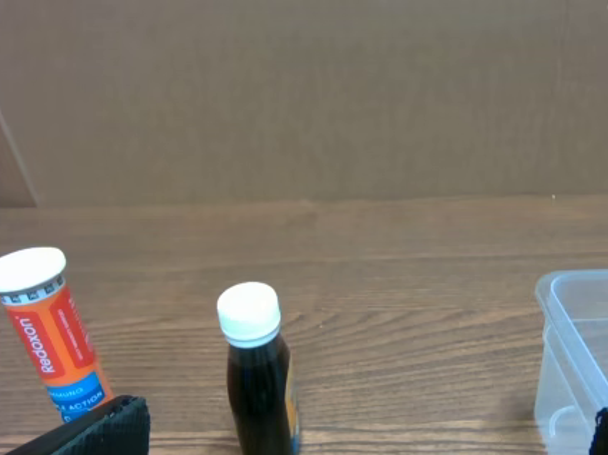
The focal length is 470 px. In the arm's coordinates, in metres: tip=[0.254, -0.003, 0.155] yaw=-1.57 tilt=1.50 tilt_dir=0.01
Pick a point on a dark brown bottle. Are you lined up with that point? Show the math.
Dark brown bottle: pixel (261, 378)
Where the gripper would land if lowered vertically: below the picture
Gap right in the picture ≈ -0.055 m
Gap up in the picture ≈ 0.102 m
Picture right, in the arm's axes = (cos(yaw), sin(yaw)) = (cos(-1.57), sin(-1.57)) = (0.001, -1.000)
Picture up, in the arm's axes = (-sin(yaw), cos(yaw)) = (1.000, 0.001)
Move = gap right × picture right + gap up × picture up = -0.055 × (0.001, -1.000) + 0.102 × (1.000, 0.001) = (0.102, 0.055) m
Target = tip + move = (0.254, -0.003) + (0.102, 0.055) = (0.356, 0.052) m
Length of the move = √(0.102² + 0.055²) = 0.116 m
Lined up (within 0.02 m)? 0.116 ≥ 0.02, so no
